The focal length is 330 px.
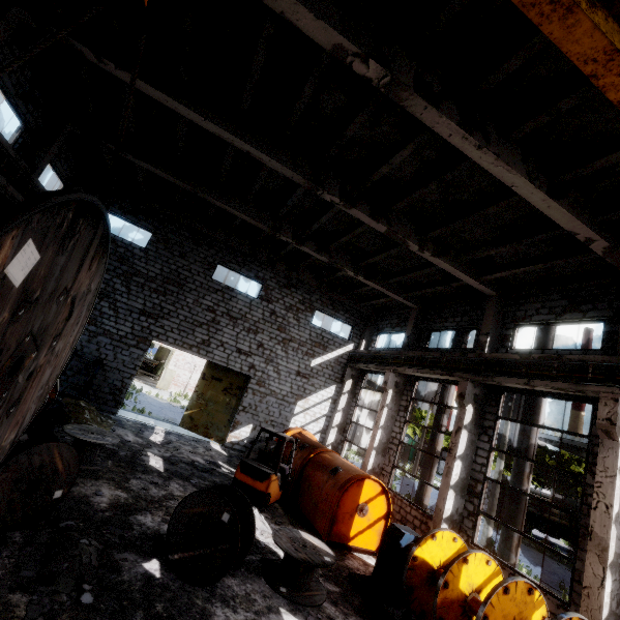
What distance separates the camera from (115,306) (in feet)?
52.9

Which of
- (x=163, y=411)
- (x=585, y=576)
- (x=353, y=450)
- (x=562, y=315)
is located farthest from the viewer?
(x=353, y=450)

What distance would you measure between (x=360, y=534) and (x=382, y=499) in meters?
1.26

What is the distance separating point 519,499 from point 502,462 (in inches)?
403

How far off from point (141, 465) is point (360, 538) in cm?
750

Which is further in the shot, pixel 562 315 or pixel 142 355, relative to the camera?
pixel 142 355

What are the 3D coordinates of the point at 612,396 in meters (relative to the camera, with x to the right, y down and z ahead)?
(7.42, 2.13, 8.31)

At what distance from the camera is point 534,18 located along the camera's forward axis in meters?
3.29

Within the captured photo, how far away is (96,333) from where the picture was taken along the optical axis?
15.7 metres

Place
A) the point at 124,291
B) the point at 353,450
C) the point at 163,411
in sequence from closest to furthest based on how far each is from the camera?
the point at 124,291 < the point at 163,411 < the point at 353,450

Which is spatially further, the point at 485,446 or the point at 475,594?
the point at 485,446

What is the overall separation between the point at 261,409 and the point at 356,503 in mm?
8779

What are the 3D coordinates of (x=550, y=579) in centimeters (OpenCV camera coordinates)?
(1232, 1382, 1746)

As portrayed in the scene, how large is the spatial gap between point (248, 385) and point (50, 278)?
17.7 metres

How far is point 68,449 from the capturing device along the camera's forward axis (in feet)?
20.8

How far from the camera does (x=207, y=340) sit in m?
17.7

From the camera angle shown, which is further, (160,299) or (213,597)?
(160,299)

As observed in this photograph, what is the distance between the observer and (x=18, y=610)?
174 inches

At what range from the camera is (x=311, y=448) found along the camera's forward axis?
1403 cm

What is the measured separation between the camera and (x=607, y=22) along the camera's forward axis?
3.56 m

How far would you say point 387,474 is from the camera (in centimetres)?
1525

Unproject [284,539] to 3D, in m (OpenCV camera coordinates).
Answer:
(-0.60, 5.27, 7.67)

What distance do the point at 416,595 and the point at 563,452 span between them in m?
56.0
